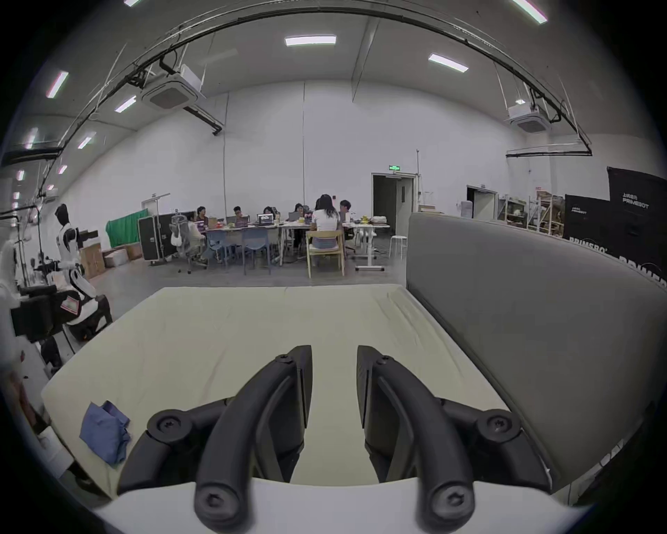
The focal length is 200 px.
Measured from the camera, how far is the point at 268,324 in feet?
2.942

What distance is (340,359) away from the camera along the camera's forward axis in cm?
67.6

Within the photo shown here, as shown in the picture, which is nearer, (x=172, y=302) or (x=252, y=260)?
(x=172, y=302)

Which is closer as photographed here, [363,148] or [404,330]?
[404,330]

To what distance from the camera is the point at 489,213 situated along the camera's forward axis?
6.307 m

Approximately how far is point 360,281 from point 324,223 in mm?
982

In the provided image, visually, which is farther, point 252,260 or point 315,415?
point 252,260

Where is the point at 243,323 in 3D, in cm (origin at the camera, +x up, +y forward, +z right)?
(-27.9, 89.4, -44.5)

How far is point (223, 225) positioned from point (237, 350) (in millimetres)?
3930

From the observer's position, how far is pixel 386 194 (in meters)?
6.495

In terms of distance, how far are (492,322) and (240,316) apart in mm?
1123

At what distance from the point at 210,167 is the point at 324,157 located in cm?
372.0

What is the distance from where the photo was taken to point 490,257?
0.528 meters

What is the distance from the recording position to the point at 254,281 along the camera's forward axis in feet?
9.223

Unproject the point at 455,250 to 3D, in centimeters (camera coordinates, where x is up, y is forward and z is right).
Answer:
(7.0, 73.2, 51.8)

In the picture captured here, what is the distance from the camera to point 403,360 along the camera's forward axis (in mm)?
650

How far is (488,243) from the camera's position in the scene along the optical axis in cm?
53.2

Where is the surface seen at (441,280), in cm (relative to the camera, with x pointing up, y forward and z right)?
(-6.4, 86.2, 51.9)

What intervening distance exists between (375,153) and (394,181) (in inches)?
55.83

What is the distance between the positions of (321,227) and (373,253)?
1.998 meters

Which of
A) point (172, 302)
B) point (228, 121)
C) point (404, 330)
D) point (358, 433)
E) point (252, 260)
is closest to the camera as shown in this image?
point (358, 433)

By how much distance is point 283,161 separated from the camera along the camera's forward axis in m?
5.241

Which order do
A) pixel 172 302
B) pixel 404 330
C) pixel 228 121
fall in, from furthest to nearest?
pixel 228 121, pixel 172 302, pixel 404 330
